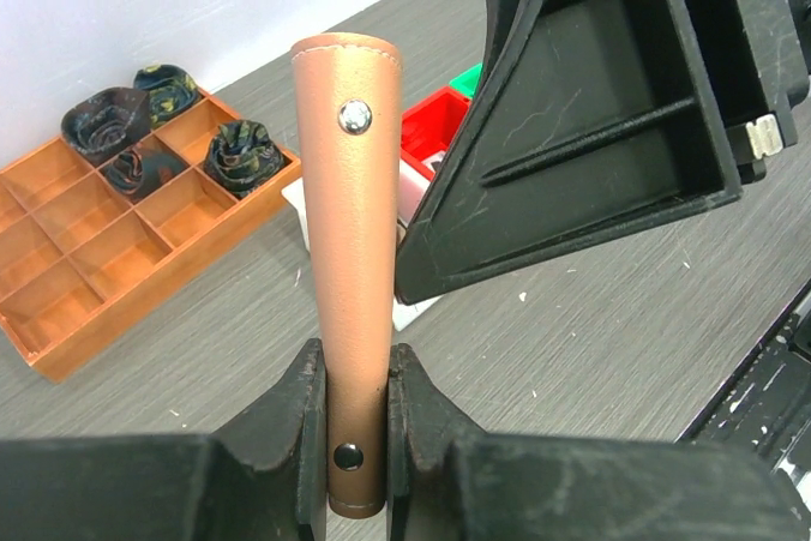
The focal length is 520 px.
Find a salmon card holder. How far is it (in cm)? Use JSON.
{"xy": [347, 229], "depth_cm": 10.6}
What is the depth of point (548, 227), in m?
0.131
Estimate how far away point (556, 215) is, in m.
0.130
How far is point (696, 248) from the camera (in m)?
0.565
